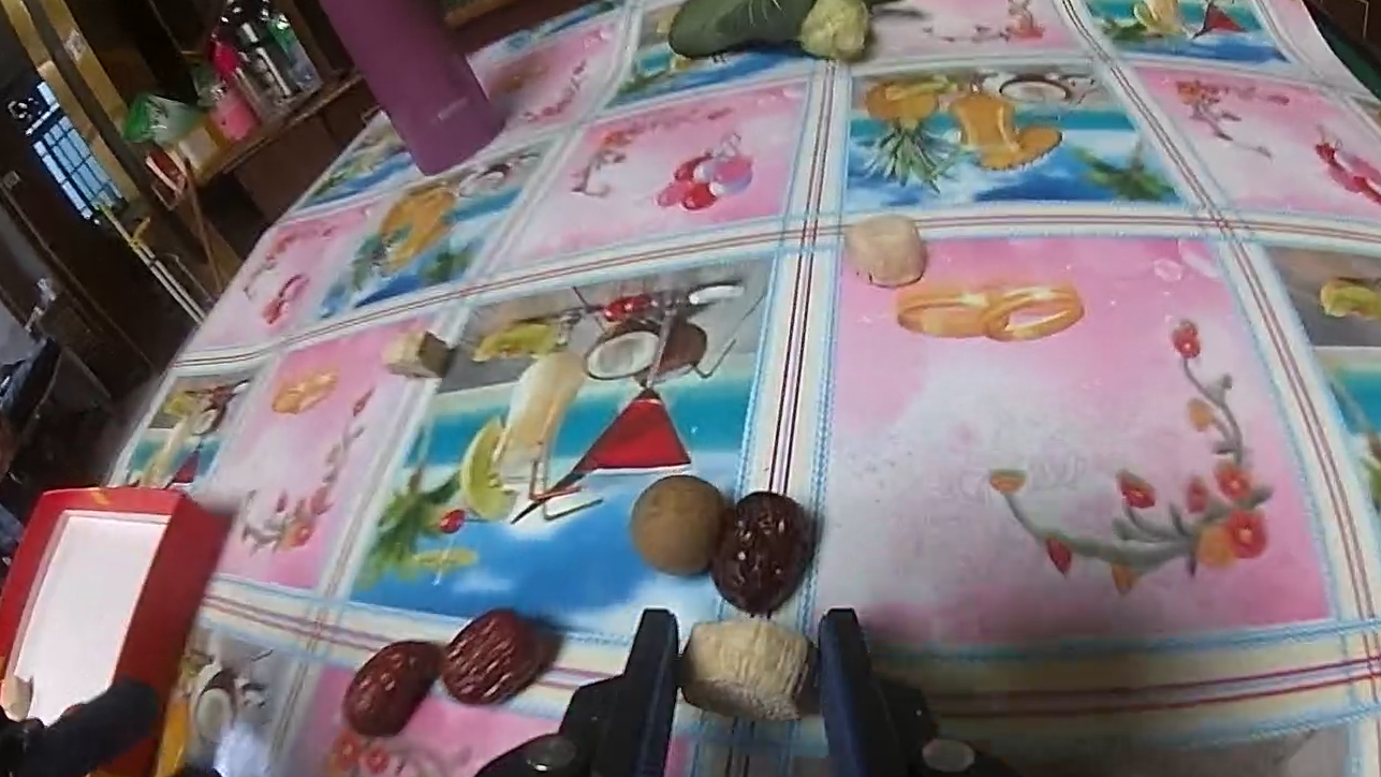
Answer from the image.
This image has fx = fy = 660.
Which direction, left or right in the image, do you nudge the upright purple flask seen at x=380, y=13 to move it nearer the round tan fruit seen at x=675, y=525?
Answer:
right
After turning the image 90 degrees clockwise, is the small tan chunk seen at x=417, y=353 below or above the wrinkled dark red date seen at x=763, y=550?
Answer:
above
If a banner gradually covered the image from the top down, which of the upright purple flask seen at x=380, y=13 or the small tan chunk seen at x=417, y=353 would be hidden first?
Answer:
the upright purple flask
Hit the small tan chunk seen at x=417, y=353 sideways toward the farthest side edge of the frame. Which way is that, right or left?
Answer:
right
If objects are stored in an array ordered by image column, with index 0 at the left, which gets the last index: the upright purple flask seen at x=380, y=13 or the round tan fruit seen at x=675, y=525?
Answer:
the round tan fruit
